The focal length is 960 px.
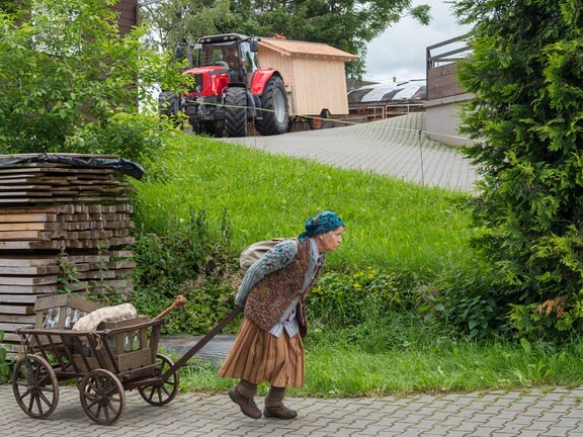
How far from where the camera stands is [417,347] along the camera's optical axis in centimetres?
881

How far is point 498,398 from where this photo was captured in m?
7.05

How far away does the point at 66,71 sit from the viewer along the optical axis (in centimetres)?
1103

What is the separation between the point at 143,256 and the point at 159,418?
16.2 ft

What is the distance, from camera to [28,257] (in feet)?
29.6

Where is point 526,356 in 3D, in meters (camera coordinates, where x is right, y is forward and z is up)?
(1.89, 7.78, -1.11)

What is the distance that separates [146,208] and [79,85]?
95.7 inches

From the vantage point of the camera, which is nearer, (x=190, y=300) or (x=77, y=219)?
(x=77, y=219)

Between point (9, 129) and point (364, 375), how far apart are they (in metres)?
5.78

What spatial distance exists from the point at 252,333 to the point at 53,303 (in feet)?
8.63

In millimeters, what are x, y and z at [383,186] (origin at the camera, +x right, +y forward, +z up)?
(1471, 15492, 512)

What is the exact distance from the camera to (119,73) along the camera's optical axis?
38.6 feet

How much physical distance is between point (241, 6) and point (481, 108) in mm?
37791

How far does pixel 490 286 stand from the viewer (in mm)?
8950

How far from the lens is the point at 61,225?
892 centimetres

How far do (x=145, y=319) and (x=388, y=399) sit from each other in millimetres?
1945

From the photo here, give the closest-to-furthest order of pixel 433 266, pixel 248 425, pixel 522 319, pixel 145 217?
1. pixel 248 425
2. pixel 522 319
3. pixel 433 266
4. pixel 145 217

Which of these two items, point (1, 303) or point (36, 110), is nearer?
point (1, 303)

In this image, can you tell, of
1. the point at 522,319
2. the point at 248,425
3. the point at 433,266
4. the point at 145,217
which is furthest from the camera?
the point at 145,217

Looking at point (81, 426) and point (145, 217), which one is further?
point (145, 217)

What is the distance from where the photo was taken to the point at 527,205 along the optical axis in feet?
27.3

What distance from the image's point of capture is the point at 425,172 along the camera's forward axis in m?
19.1

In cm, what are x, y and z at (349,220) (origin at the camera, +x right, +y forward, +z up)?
(80, 1319, -2)
